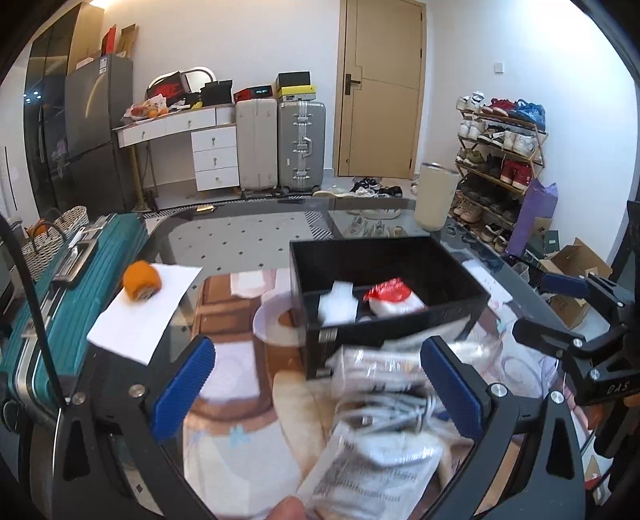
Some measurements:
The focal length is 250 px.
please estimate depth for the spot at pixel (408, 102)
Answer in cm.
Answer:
Depth: 198.3 centimeters.
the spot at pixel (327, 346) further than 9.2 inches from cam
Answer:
No.
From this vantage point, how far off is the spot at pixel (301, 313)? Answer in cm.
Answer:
Depth: 17.9 centimeters.
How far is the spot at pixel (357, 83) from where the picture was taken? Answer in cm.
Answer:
Looks like 180.6 centimeters.
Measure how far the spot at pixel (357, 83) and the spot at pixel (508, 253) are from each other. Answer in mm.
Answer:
1919 millimeters
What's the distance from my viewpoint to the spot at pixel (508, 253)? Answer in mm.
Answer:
Looks like 1161 millimeters.
